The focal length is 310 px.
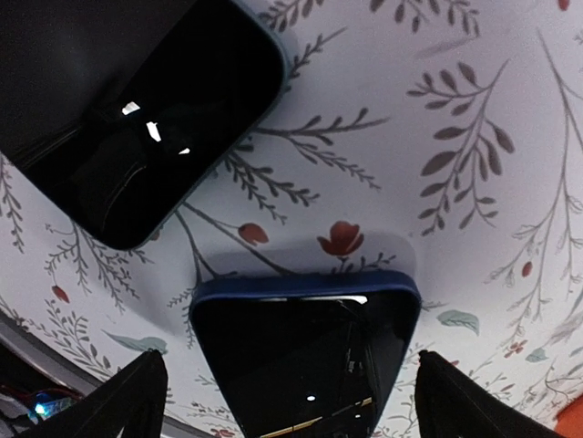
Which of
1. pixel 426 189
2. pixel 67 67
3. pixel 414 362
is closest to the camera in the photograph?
pixel 67 67

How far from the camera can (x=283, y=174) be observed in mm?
76

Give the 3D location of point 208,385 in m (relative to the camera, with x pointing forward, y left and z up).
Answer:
(0.123, 0.036, -0.077)

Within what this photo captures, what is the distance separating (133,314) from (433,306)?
109mm

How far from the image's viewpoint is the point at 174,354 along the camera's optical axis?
11.1 centimetres

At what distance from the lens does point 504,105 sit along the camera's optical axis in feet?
0.220

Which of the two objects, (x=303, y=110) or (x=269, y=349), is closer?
(x=303, y=110)

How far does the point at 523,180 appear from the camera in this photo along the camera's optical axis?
0.255 feet

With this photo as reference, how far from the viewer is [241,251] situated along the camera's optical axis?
8.7 centimetres

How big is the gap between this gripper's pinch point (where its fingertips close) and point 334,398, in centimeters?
4.0

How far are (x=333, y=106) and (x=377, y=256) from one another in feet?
0.150

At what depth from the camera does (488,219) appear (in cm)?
8.4

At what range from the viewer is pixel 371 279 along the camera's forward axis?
8.8 centimetres

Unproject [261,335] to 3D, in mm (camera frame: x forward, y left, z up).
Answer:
(93, 8, -38)

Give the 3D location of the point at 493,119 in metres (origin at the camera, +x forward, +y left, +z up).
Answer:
(0.069, -0.056, 0.026)

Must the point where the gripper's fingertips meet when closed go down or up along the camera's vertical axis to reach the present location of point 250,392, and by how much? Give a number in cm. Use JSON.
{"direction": "down", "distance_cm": 2.0}

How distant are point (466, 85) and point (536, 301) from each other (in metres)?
0.107

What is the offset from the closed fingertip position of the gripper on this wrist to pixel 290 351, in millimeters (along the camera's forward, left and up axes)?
(4, 0, 6)

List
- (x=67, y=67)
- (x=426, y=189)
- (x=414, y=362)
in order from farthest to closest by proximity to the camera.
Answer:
(x=414, y=362), (x=426, y=189), (x=67, y=67)

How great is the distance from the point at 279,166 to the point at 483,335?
0.117 m

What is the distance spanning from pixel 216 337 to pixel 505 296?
0.365ft

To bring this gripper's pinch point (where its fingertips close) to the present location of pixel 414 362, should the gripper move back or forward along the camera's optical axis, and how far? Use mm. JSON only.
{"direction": "forward", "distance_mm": 25}

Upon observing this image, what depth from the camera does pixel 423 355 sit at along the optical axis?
0.089 metres

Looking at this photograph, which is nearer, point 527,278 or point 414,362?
point 527,278

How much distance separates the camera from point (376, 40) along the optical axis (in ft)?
0.200

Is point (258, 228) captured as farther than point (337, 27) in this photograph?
Yes

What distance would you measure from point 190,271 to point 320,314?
41 mm
